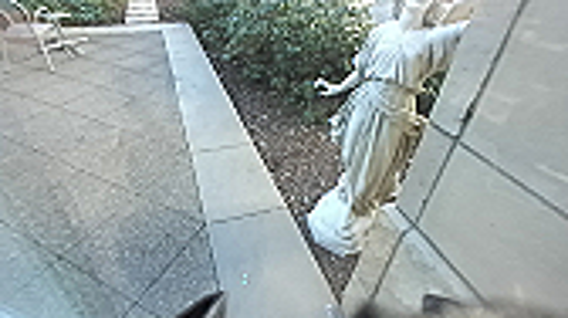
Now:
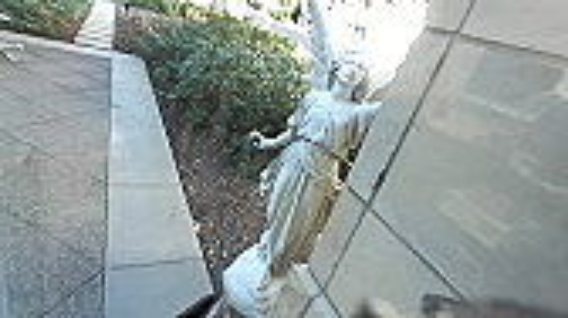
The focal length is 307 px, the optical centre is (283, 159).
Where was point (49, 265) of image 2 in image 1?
[162, 227]
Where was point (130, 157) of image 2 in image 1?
[201, 123]
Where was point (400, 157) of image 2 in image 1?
[492, 85]
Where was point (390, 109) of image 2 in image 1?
[476, 34]
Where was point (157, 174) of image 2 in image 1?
[228, 135]
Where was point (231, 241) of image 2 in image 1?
[309, 187]
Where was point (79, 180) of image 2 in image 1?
[165, 153]
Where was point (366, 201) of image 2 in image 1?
[455, 136]
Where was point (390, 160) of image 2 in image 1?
[481, 89]
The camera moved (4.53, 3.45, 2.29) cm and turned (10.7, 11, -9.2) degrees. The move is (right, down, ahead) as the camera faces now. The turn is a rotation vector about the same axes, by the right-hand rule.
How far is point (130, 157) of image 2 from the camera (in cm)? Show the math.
Match in image 1: (201, 123)
Lens distortion: small
Corrected for the turn = (201, 123) rotated by (-10.7, -11, 9.2) degrees = (137, 162)
Disparity in x = 137 − 130 = 7 px, too small to triangulate
Depth by eye ≈ 214.0 cm
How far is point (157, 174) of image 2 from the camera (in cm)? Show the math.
Match in image 1: (228, 135)
Lens distortion: small
Corrected for the turn = (228, 135) rotated by (-10.7, -11, 9.2) degrees = (164, 179)
Disparity in x = 164 − 157 = 7 px, too small to triangulate
Depth by eye ≈ 208.4 cm
